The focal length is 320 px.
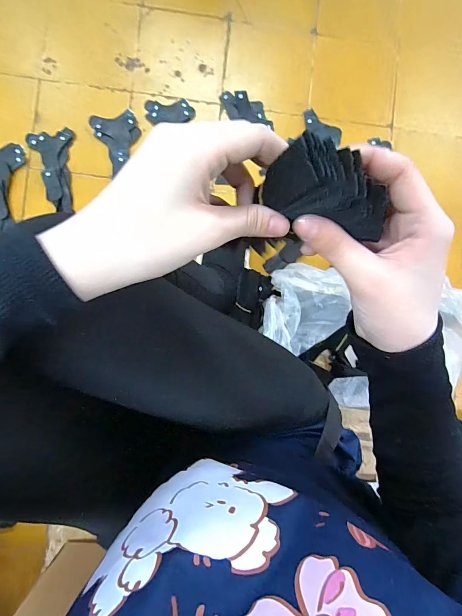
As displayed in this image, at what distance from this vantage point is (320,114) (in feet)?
2.338

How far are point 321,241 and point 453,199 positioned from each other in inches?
28.88

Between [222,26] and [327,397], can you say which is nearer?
[327,397]

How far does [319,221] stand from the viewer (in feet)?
0.595

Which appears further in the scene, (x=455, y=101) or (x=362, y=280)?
(x=455, y=101)

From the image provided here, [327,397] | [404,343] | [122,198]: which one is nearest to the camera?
[122,198]

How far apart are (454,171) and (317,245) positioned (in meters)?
0.754

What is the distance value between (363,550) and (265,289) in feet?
1.473

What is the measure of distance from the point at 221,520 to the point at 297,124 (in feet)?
2.485

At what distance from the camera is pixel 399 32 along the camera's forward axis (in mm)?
714

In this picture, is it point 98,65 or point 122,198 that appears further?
point 98,65

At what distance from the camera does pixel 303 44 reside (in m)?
0.709

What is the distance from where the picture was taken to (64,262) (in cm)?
14.8

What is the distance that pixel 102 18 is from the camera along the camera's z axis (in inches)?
26.63

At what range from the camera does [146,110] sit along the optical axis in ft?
2.226

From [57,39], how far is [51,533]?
0.959 metres

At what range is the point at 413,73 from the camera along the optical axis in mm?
717

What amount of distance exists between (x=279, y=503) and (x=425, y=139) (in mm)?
822

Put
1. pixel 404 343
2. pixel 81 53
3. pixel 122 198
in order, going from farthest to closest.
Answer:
pixel 81 53, pixel 404 343, pixel 122 198

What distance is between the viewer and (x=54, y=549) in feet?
1.755

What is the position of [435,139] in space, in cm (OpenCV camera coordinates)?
(46.5, -38.3, 72.1)

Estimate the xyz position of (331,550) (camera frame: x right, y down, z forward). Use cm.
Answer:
(6.5, 15.6, 20.3)

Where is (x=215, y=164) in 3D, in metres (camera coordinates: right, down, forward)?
(-0.008, -0.072, 0.159)
